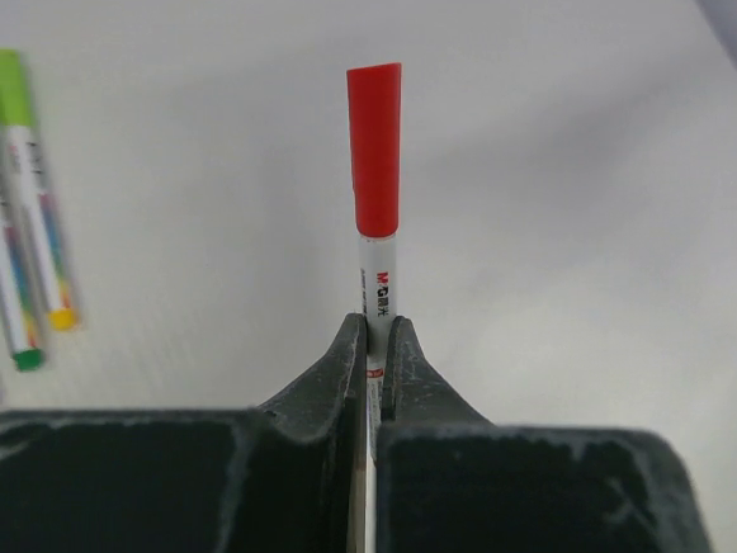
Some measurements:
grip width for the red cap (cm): 1
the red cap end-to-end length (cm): 4
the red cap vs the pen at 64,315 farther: pen
